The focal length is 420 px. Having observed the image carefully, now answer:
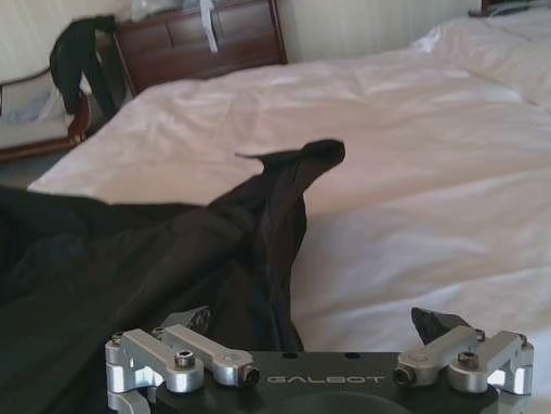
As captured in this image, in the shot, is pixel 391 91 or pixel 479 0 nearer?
pixel 391 91

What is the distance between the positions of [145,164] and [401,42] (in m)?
3.117

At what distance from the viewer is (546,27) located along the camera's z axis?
1.113 metres

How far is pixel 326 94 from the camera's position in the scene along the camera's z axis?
1.126 m

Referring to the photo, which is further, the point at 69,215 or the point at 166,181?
the point at 166,181

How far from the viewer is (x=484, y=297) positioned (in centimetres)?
36.6

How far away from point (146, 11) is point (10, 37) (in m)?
1.312

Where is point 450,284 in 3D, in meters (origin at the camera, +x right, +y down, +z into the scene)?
(0.166, 0.073, 0.392)

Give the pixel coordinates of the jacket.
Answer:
[274,225]

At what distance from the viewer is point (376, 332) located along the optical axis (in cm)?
36.5

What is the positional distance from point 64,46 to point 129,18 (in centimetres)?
50.7

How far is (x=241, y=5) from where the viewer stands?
2.884 meters

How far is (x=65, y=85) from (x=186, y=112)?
1978 millimetres

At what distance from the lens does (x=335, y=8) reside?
3.327m

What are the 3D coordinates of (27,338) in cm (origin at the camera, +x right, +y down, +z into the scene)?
(-19.2, 10.2, 32.9)

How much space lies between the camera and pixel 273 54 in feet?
9.903

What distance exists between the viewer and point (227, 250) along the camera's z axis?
0.426 metres
